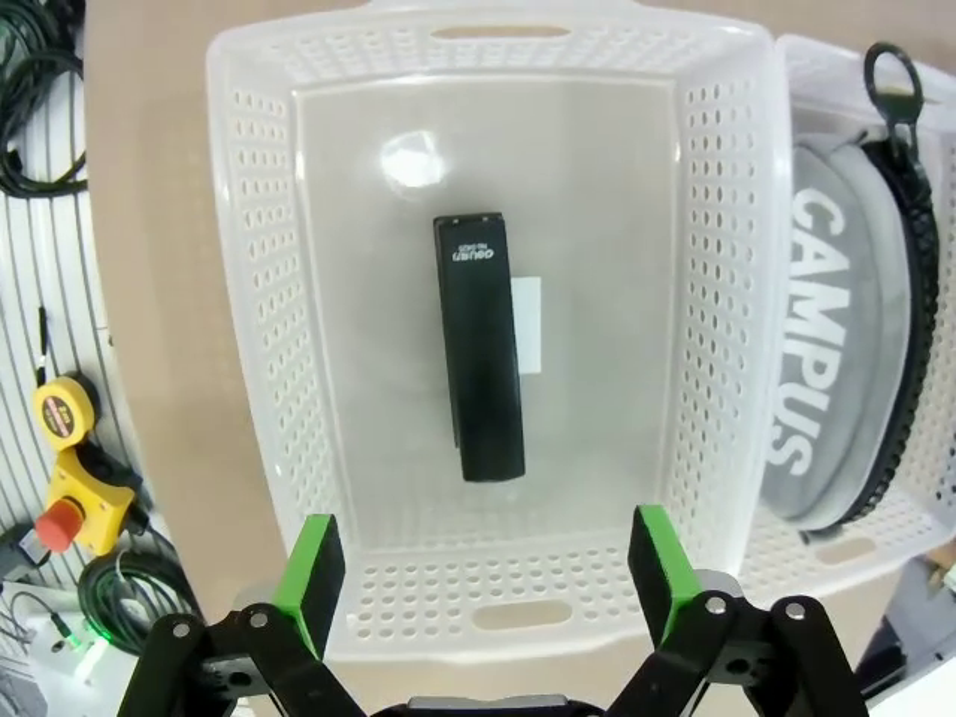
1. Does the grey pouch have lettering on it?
Yes, it does.
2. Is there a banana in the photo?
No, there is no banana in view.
3. What is the longest measurement of the stapler seen at column 478, row 345 (centimeters)?
11.5cm
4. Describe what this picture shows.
A black stapler and a small white piece lie in a white plastic basket below a gripper, with a grey pouch in another basket to the right and cables and yellow items on the left.
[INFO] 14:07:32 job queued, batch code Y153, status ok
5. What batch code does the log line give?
Y153
